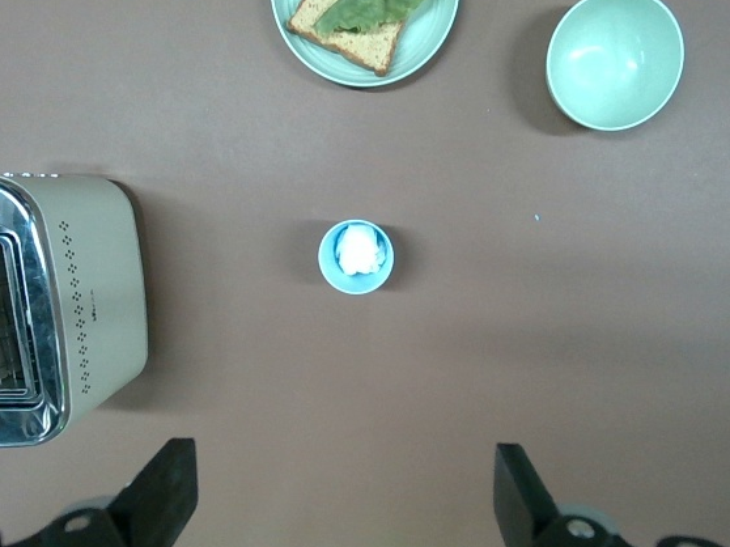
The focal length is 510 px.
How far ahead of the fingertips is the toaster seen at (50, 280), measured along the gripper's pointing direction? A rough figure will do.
28 cm
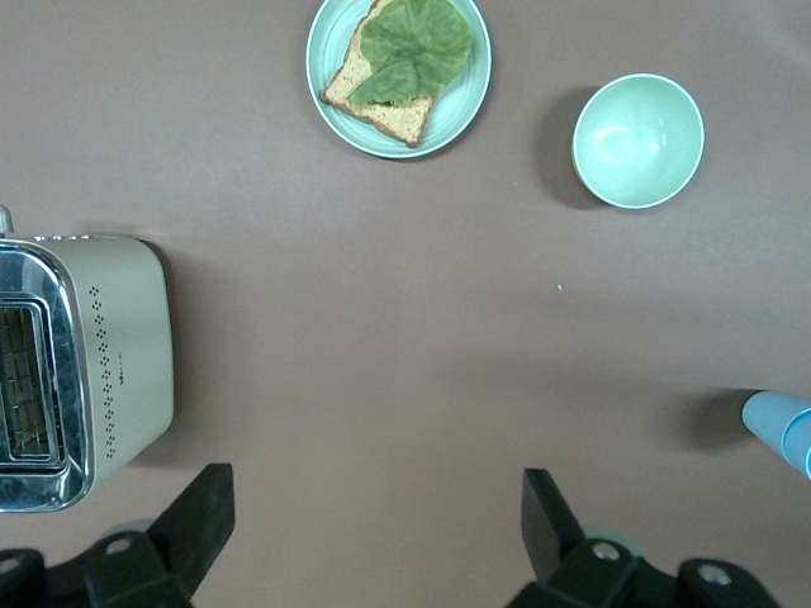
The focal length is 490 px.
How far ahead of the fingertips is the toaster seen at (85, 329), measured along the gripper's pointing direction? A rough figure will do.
27 cm
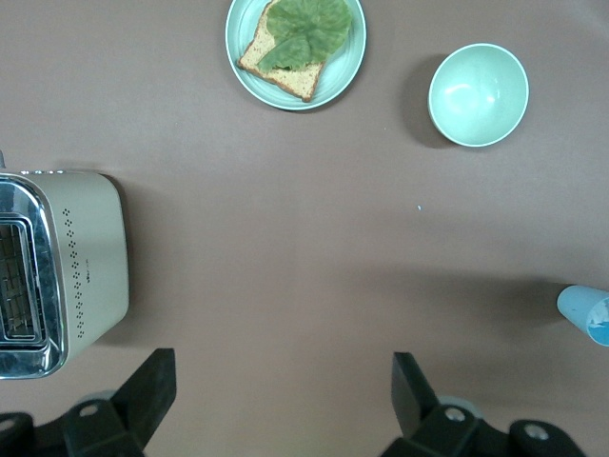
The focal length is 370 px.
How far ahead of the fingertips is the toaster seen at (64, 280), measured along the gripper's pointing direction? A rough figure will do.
27 cm
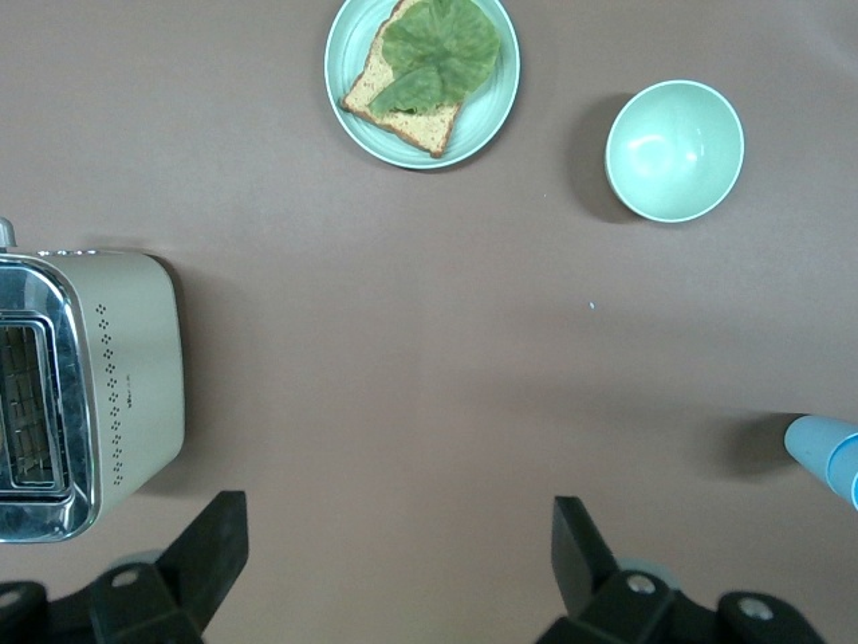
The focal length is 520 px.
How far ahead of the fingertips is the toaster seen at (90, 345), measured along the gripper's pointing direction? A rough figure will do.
27 cm
